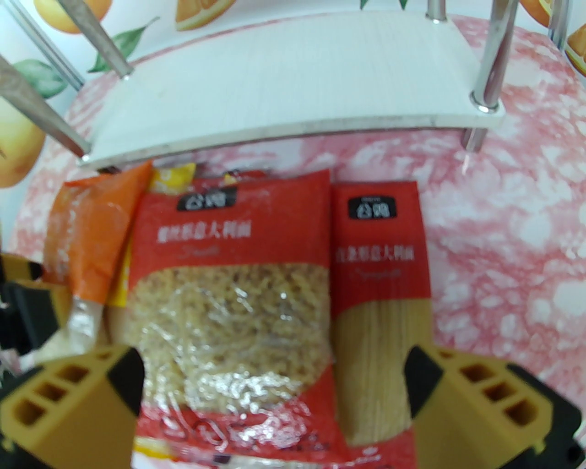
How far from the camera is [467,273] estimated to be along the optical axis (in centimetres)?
21.7

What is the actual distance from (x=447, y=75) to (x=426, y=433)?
284 millimetres

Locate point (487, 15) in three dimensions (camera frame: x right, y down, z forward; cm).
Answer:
(39.4, -38.2, 33.8)

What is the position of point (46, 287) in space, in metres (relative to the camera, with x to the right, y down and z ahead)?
(-0.195, 0.056, 0.200)

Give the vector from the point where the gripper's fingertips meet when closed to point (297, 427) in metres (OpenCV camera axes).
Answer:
(0.011, 0.074, 0.061)

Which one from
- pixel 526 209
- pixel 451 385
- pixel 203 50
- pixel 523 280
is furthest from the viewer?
pixel 203 50

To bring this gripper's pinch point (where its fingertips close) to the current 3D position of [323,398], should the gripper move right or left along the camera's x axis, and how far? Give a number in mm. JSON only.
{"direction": "right", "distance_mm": 27}

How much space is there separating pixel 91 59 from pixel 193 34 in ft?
1.073

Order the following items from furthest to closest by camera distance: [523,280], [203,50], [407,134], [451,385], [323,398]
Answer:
[203,50]
[407,134]
[523,280]
[323,398]
[451,385]

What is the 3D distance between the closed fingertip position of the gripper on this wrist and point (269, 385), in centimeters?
9.2

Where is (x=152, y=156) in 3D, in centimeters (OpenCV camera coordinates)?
(-13.3, -7.1, 30.9)

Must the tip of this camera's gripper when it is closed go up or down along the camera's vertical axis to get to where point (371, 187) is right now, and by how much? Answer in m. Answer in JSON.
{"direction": "up", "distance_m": 0.078}

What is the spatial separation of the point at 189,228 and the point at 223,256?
0.036 meters

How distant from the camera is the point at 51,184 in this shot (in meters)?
0.468

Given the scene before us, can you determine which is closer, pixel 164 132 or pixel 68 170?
pixel 164 132

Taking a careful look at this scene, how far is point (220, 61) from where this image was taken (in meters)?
0.327

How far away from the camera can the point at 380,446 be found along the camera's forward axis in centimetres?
16.0

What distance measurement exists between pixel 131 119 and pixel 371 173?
0.942 ft

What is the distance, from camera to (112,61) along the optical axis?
0.365 m

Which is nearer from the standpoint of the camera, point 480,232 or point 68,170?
point 480,232

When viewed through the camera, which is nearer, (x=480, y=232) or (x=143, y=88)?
(x=480, y=232)

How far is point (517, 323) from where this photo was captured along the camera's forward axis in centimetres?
18.2

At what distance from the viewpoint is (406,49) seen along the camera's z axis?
0.255 metres

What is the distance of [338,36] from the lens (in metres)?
0.290

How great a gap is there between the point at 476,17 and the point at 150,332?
2.176ft

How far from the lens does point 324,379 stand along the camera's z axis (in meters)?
0.165

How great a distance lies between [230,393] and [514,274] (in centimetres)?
24.9
